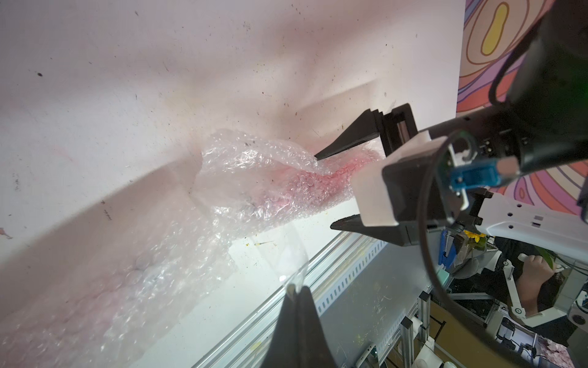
How much farther away does the spot at (469, 90) sit than the spot at (220, 37)?
Options: 166mm | 362mm
362mm
Let me check the distance from the spot at (220, 37) to the spot at (526, 16).
Options: 136mm | 228mm | 636mm | 381mm
636mm
I'd like to know which is nearer the camera: the spot at (473, 98) or the spot at (117, 291).
Options: the spot at (473, 98) | the spot at (117, 291)
the spot at (117, 291)
